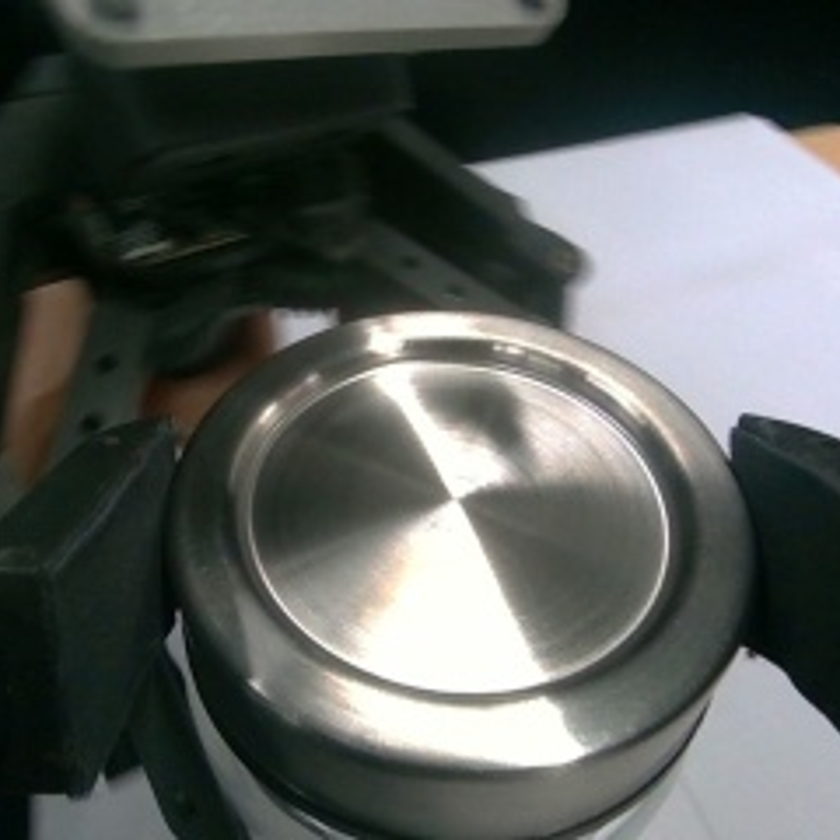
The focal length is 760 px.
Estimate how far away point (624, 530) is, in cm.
8.6
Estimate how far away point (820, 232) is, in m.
0.451
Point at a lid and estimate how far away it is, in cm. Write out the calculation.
Location: (460, 537)
Opposite edges: (176, 575), (750, 575)
Size in the image = 750 − 176 = 574 px
Actual size ≈ 6.2 cm
Distance from the camera = focal length × actual size / size in the image = 760 × 6.2 / 574 = 8.2 cm
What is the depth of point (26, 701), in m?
0.065
